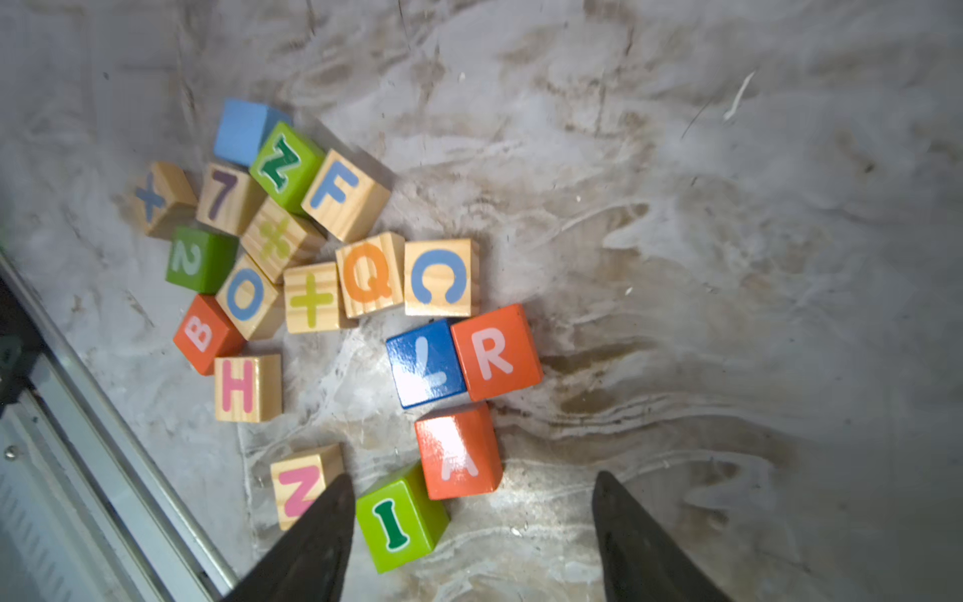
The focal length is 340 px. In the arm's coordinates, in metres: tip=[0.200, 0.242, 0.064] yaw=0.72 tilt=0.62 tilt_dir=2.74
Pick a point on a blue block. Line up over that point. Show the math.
Blue block: at (426, 368)
Where the gripper would land: (510, 437)
Offset right in the image ~ -0.032 m
Offset up in the image ~ 0.028 m
Image right, in the arm's axes = (cos(yaw), sin(yaw)) = (cos(0.72), sin(0.72)) = (0.752, 0.659)
Image up, in the arm's axes = (-sin(yaw), cos(yaw)) = (-0.659, 0.752)
Move = offset right * image right + offset up * image up = -0.032 * (0.752, 0.659) + 0.028 * (-0.659, 0.752) = (-0.043, 0.000) m
Target = tip + move = (0.200, 0.242) + (-0.043, 0.000) = (0.157, 0.242) m
Distance to move = sqrt((-0.043)**2 + 0.000**2) = 0.043 m
Lined up already (within 0.02 m)? 0.043 >= 0.02, so no
